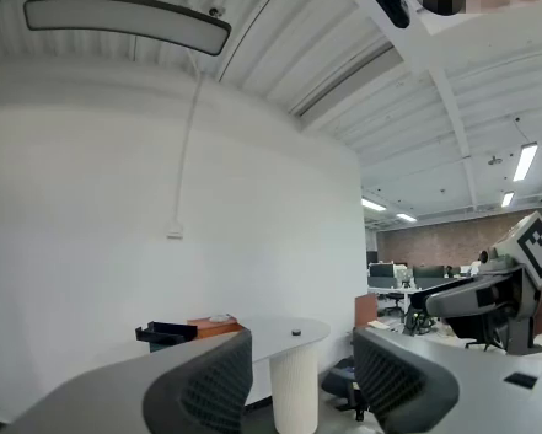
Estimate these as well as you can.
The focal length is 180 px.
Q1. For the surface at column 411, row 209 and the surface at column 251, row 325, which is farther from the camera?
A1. surface at column 411, row 209

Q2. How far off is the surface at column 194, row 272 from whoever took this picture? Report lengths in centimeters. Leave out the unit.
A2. 105.7

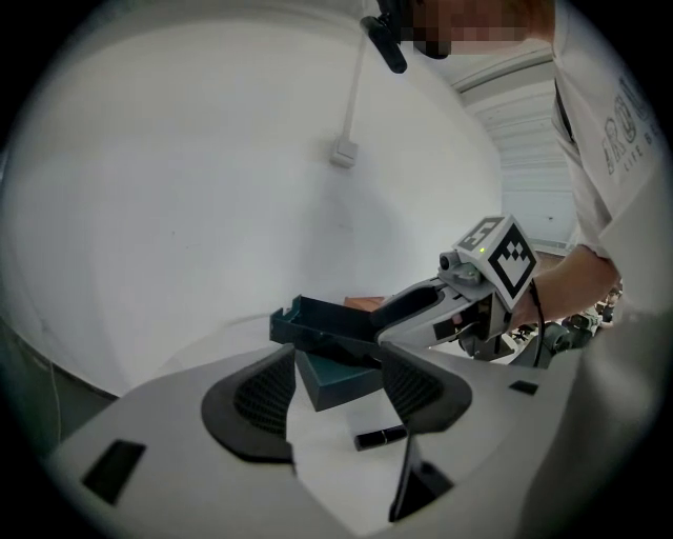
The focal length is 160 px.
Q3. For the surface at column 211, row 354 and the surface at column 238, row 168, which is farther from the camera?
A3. surface at column 238, row 168

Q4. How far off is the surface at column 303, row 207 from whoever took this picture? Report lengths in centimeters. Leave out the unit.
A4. 50.4

